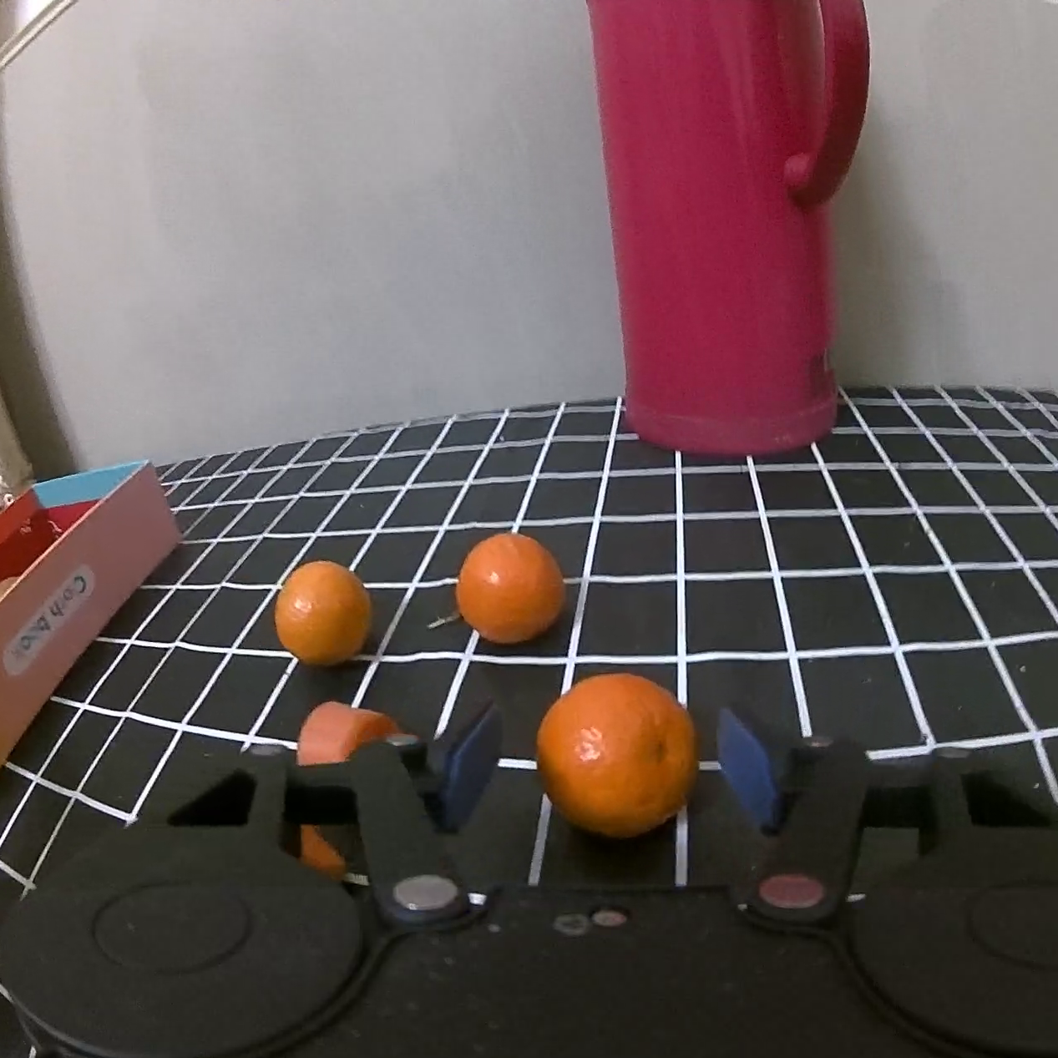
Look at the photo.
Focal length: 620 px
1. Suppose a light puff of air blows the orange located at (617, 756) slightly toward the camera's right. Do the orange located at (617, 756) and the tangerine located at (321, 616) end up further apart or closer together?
further apart
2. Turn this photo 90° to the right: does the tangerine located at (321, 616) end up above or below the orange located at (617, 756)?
above
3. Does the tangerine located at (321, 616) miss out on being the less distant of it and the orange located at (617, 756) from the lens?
yes
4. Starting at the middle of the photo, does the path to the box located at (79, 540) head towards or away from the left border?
towards
